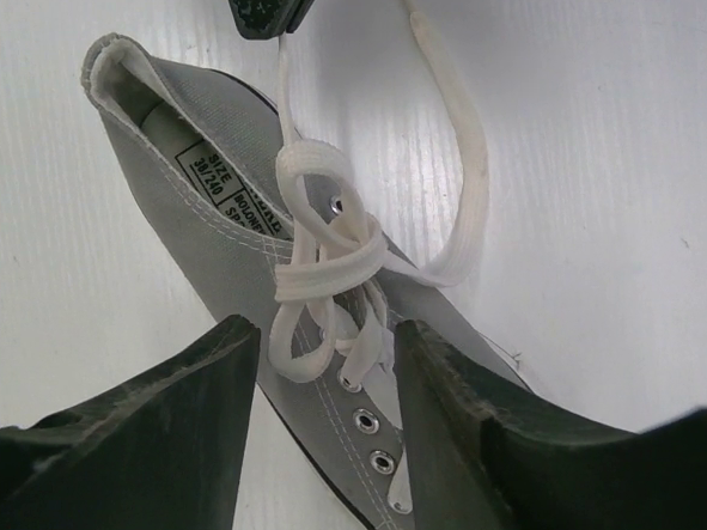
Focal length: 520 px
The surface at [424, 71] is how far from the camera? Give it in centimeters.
21.3 cm.
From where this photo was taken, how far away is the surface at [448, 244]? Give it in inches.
8.5 in.
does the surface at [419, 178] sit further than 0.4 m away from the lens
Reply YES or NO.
NO.
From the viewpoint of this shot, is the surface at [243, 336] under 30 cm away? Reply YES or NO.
YES.
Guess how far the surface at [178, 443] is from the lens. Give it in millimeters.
69 mm.
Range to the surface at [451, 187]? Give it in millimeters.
215 mm.
